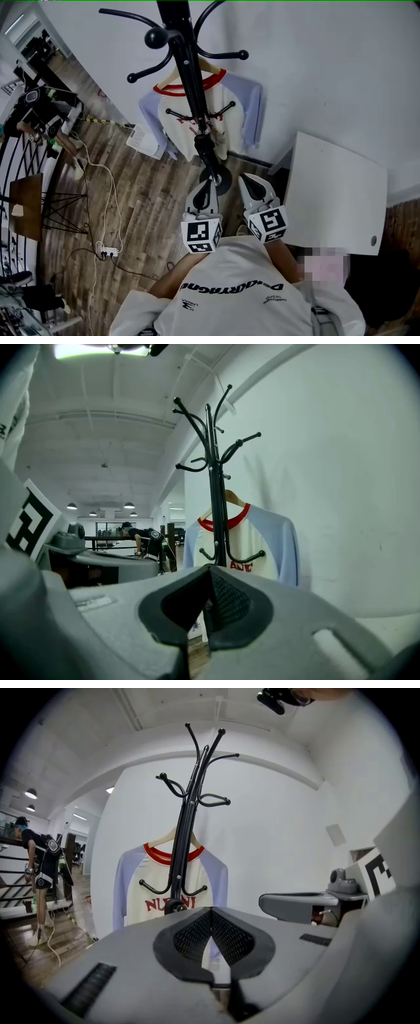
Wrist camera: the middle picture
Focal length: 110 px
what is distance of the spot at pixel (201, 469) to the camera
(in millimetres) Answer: About 383 mm
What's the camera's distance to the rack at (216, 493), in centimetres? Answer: About 36.3 cm
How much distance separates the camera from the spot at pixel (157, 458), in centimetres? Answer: About 342.4 cm
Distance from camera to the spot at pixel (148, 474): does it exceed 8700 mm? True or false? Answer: False
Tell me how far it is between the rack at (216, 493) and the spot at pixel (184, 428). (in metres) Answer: About 2.038 m
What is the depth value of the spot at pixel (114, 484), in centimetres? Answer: About 406.7 cm
